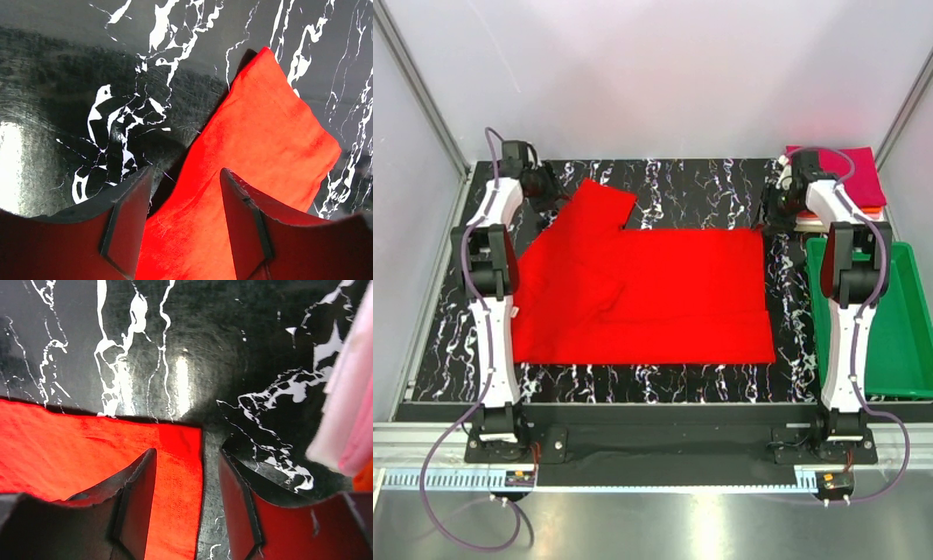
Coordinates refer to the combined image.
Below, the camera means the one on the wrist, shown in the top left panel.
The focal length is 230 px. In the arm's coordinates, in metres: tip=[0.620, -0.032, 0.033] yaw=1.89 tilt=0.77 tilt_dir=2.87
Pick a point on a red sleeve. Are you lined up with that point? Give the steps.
Red sleeve: at (262, 134)
Spot straight below the gripper: (175, 165)
Error right in the image: about 0.079 m
Error up in the image: about 0.016 m
Image right, in the arm's axes = (cos(yaw), sin(yaw)) = (cos(1.89), sin(1.89)) = (-0.314, 0.949)
Image up, in the arm's axes = (-sin(yaw), cos(yaw)) = (-0.949, -0.314)
Move = error right * image right + error up * image up = 0.079 * (-0.314, 0.949) + 0.016 * (-0.949, -0.314) = (-0.040, 0.070) m
Goal = tip + move = (0.620, -0.032) + (-0.040, 0.070) = (0.580, 0.038) m
Length of the move = sqrt((-0.040)^2 + 0.070^2) = 0.081 m
Lined up (within 0.02 m)? 0.081 >= 0.02, so no
